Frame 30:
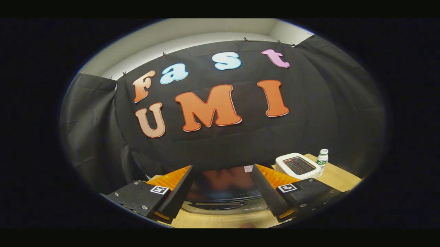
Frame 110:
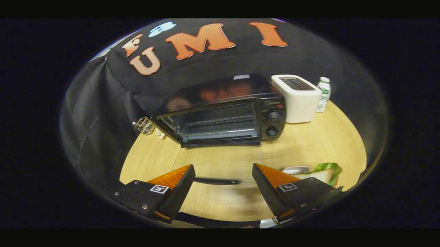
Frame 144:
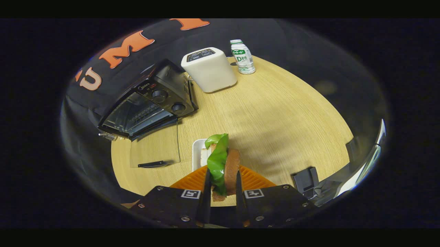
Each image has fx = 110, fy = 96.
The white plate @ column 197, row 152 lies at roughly 0.241 meters from the camera.
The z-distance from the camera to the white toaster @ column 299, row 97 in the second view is 0.260 meters.
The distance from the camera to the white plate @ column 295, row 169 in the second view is 0.232 meters.
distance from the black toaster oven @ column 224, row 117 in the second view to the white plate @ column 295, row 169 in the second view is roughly 0.332 meters
